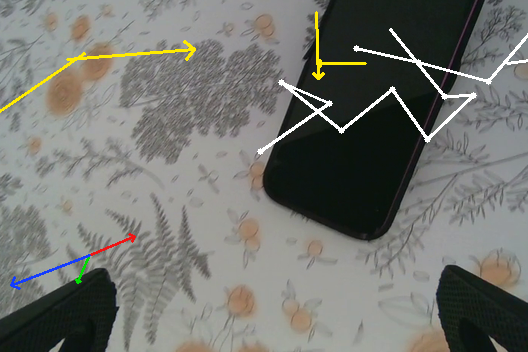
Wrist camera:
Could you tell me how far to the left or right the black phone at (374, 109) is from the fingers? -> Right by 2.0 in.
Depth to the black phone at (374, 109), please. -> 6.8 in.
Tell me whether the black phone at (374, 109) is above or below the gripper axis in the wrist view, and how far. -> Up by 1.1 in.
